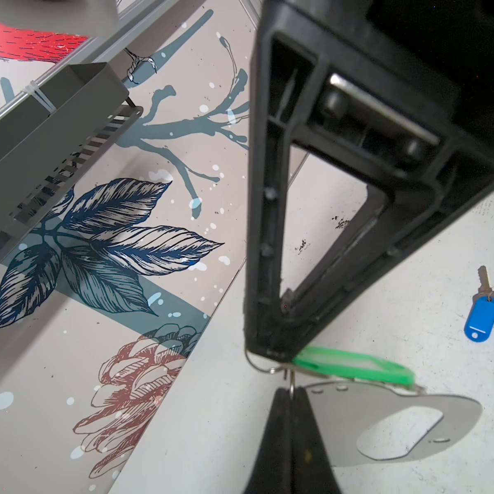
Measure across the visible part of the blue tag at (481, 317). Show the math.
Real span ≈ 4.4 cm
Endpoints: (473, 341), (488, 300)
Apparent span = √((488 - 473)² + (341 - 300)²) = 44 px
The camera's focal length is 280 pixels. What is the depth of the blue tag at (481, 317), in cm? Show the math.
Depth = focal length × real span / apparent span = 280 × 4.4 / 44 = 28.0 cm
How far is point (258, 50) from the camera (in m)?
0.053
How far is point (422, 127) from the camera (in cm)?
6.1
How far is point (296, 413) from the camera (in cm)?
8.0
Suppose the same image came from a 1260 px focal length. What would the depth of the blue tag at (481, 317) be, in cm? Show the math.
Depth = focal length × real span / apparent span = 1260 × 4.4 / 44 = 126.0 cm
